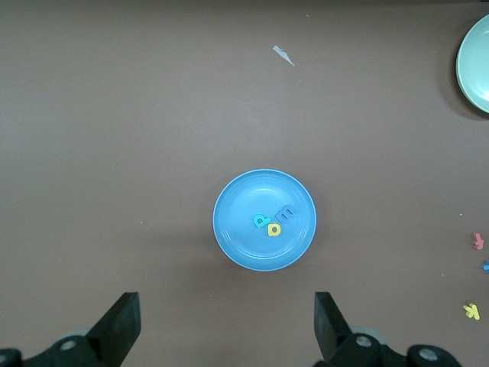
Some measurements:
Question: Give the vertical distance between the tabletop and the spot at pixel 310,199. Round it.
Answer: 3cm

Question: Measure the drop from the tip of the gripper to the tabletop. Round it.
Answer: 42cm

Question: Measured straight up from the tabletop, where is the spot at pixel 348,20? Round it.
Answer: 0cm

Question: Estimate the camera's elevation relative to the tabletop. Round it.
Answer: 58cm

